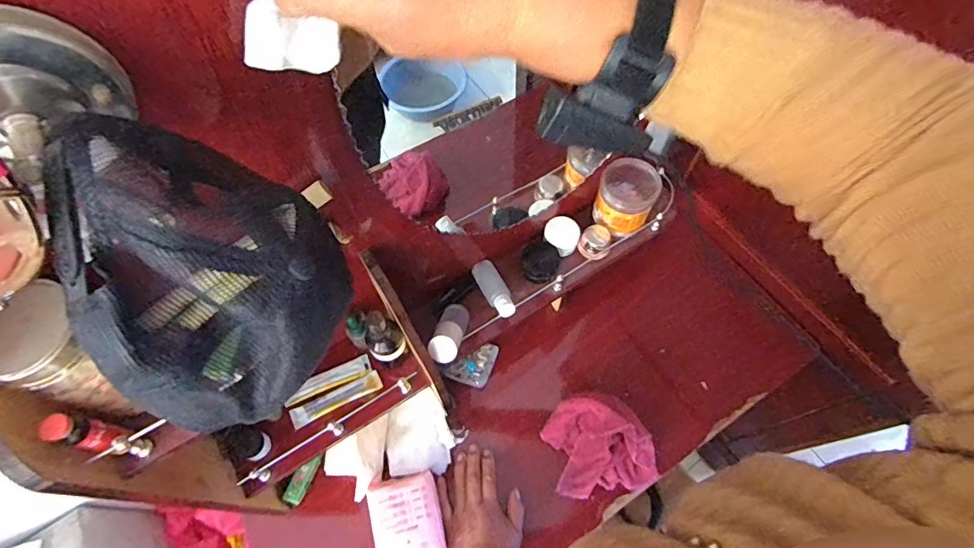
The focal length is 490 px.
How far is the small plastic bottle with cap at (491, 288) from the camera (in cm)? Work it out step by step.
Opposite edges: (477, 263), (512, 316)
Real size ≈ 9.0 cm
Apparent size = √((512 − 477)² + (316 − 263)²) = 64 px
Depth = focal length × real size / apparent size = 490 × 9.0 / 64 = 68.9 cm
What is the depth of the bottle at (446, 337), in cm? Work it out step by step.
Opposite edges: (459, 303), (437, 363)
Real size ≈ 8.5 cm
Apparent size = √((459 − 437)² + (363 − 303)²) = 64 px
Depth = focal length × real size / apparent size = 490 × 8.5 / 64 = 65.1 cm
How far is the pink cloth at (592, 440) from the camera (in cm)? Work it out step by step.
Opposite edges: (540, 438), (652, 438)
Real size ≈ 16.3 cm
Apparent size = 652 − 540 = 112 px
Depth = focal length × real size / apparent size = 490 × 16.3 / 112 = 71.3 cm
